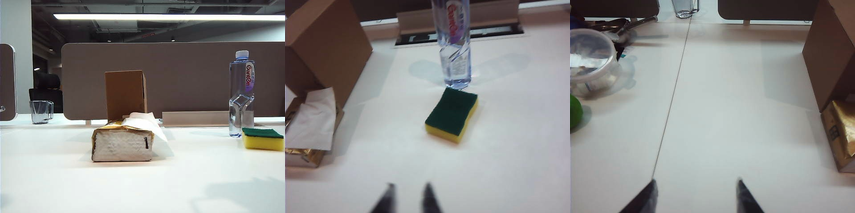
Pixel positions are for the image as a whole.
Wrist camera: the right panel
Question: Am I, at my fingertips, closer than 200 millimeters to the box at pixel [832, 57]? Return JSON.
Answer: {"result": false}

